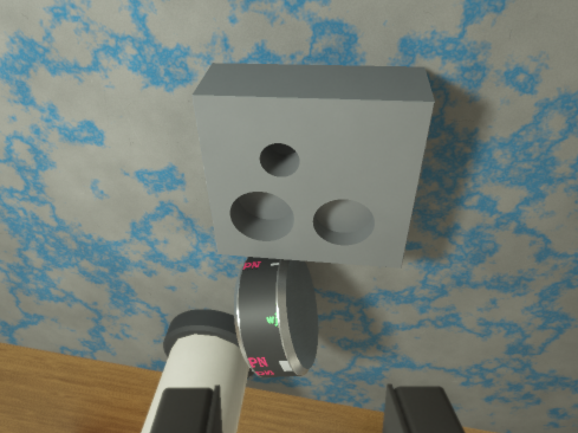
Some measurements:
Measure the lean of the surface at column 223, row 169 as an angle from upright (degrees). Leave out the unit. 90
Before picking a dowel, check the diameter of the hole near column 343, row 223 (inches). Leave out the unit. 1.4
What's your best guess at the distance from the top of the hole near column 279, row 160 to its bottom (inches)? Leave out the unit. 0.9
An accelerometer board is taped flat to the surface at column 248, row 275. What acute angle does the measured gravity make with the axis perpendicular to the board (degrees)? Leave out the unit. 86
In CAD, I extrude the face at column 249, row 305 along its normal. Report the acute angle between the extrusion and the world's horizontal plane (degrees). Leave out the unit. 32
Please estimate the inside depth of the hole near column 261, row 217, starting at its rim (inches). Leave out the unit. 0.8
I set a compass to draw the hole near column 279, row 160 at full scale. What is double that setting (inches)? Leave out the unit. 0.8
